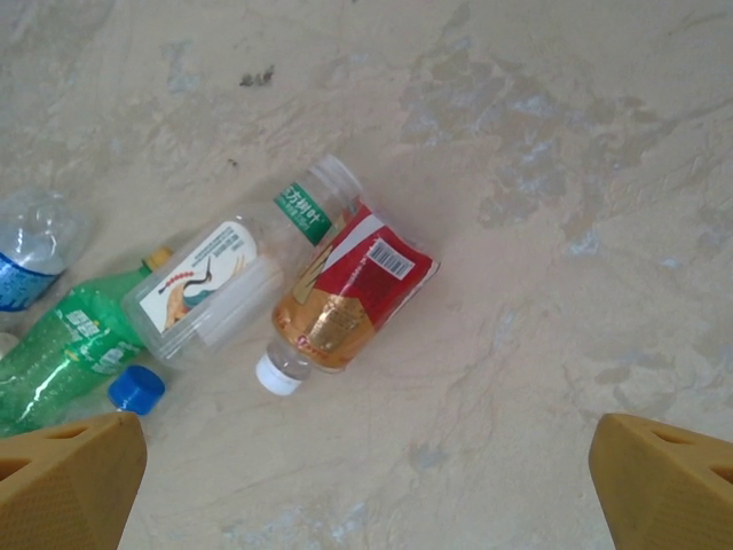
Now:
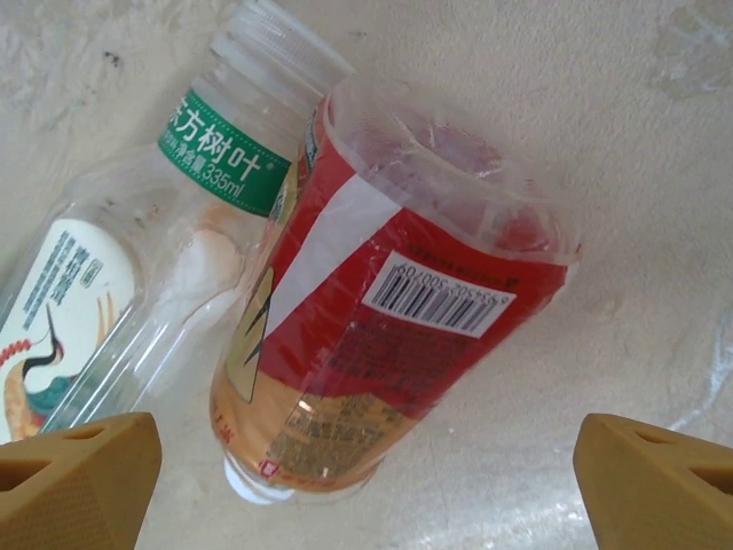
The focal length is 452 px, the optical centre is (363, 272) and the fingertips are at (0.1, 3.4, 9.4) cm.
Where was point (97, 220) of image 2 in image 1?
[245, 225]
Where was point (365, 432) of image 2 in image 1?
[350, 323]
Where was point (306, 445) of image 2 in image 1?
[324, 324]
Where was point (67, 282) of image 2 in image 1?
[223, 247]
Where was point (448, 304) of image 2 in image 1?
[392, 261]
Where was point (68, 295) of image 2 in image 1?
[222, 253]
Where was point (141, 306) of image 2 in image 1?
[255, 264]
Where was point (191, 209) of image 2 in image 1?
[286, 230]
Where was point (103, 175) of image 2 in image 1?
[249, 209]
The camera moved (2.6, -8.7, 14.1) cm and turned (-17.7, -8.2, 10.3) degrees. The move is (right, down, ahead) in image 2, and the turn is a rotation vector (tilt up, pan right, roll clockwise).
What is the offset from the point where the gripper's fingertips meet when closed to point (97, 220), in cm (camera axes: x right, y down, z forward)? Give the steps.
In image 1: (245, 225)
Lens distortion: small
With the camera's turn undone = (245, 225) rotated by (17.7, 8.2, -10.3) degrees = (286, 96)
Disparity in x = 286 - 97 = 189 px
Pixels from centre = 286 - 363 = -77 px
Depth = (focal length × move right - pixels from centre × move ahead) / disparity = (452 × 2.6 - (-77) × 14.1) / 189 = (1175.2 - (-1085.7)) / 189 = 2260.9 / 189 = 12.0 cm
Right of the camera = (x - centre x) × depth / focal length = (97 - 363) × 12.0 / 452 = -7.1 cm
Down from the camera = (y - centre y) × depth / focal length = (220 - 272) × 12.0 / 452 = -1.4 cm
From the fingertips = (right, down, depth) - fingertips = (-7.1, -1.4, 12.0) - (0.1, 3.4, 9.4) = (-7.2, -4.8, 2.6) cm
If I closed now, would that point be between the fingertips? no
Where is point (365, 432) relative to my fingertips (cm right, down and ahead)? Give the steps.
In image 1: (350, 323)
Lens distortion: small
With the camera's turn undone = (350, 323) rotated by (17.7, 8.2, -10.3) degrees = (412, 178)
Disparity in y = 178 - 432 = -254 px
Pixels from centre = 178 - 272 = -94 px
Depth = (focal length × move down - pixels from centre × move ahead) / disparity = (452 × (-8.7) - (-94) × 14.1) / (-254) = (-3932.4 - (-1325.4)) / (-254) = -2607 / (-254) = 10.3 cm
Right of the camera = (x - centre x) × depth / focal length = (365 - 363) × 10.3 / 452 = 0.0 cm
Down from the camera = (y - centre y) × depth / focal length = (432 - 272) × 10.3 / 452 = 3.6 cm
From the fingertips = (right, down, depth) - fingertips = (0.0, 3.6, 10.3) - (0.1, 3.4, 9.4) = (-0.1, 0.2, 0.9) cm
If I closed now, would that point be between the fingertips? maybe
